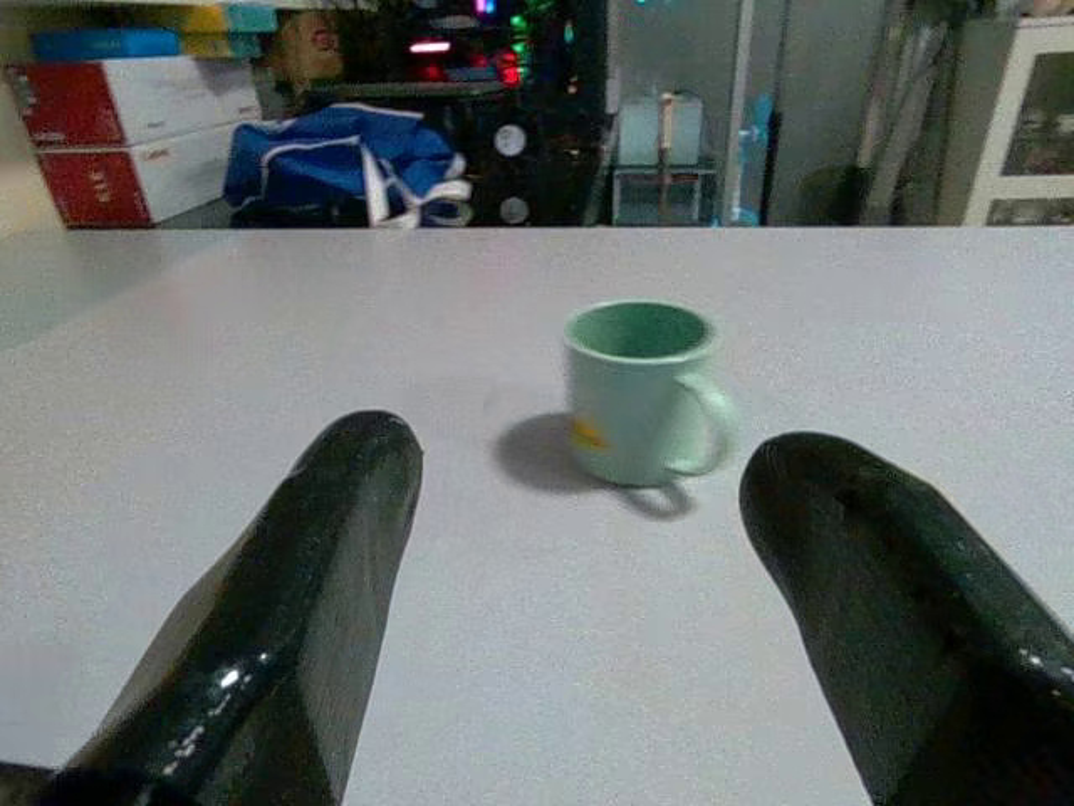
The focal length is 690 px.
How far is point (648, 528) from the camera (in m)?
0.33
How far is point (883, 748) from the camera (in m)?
0.07
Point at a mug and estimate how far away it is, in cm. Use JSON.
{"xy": [641, 390], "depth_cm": 33.2}
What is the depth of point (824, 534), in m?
0.08
